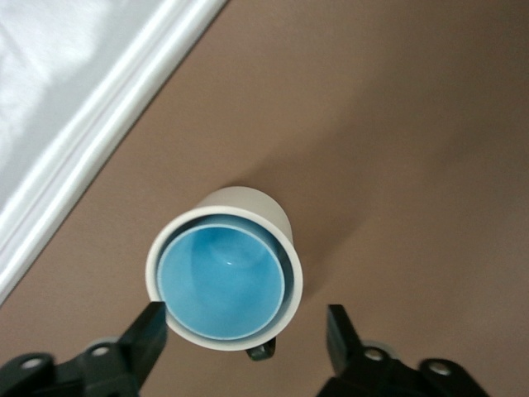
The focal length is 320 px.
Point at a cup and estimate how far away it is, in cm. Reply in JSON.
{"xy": [223, 269], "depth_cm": 26.3}
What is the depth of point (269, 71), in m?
0.240
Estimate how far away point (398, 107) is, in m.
0.241
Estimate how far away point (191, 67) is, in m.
0.242
